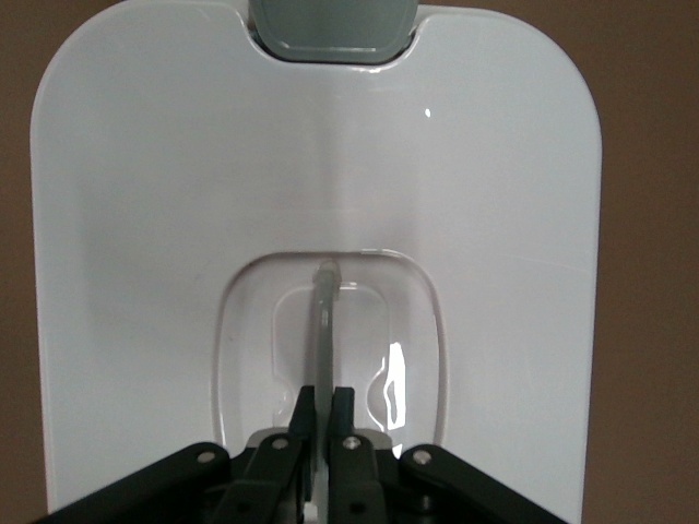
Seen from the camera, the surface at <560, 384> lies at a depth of 18 cm.
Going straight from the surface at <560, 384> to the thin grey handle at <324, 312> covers 11 cm.
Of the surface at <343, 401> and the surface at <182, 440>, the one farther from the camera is the surface at <182, 440>.
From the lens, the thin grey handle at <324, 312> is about 17 cm away.
